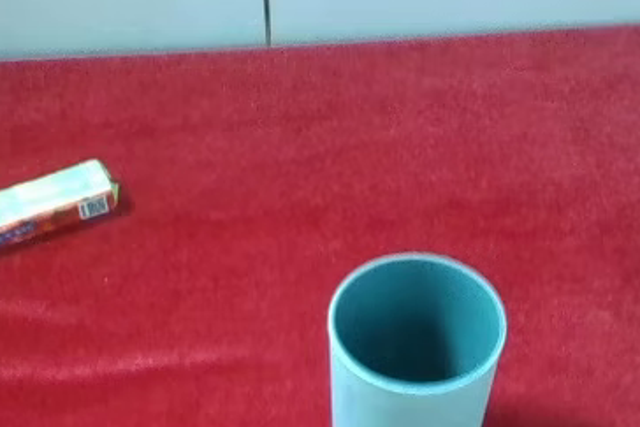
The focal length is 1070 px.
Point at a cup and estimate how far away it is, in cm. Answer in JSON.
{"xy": [414, 320], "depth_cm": 48.5}
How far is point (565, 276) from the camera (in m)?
0.582
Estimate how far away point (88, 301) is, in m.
0.582
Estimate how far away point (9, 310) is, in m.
0.579
